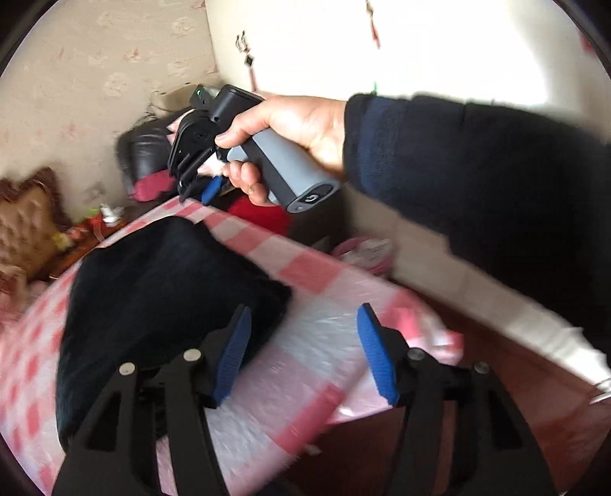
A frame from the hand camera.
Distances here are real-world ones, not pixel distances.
Euclidean distance the spot at (243, 60) to the spot at (341, 230) ... 117.3 cm
the spot at (300, 272) z distance from camera ... 23.8 cm
distant one of the spot at (153, 327), the spot at (338, 305) ... The spot at (338, 305)
the spot at (341, 230) depth ... 109.3 cm
which farther the spot at (173, 270) or the spot at (243, 60) ... The spot at (243, 60)
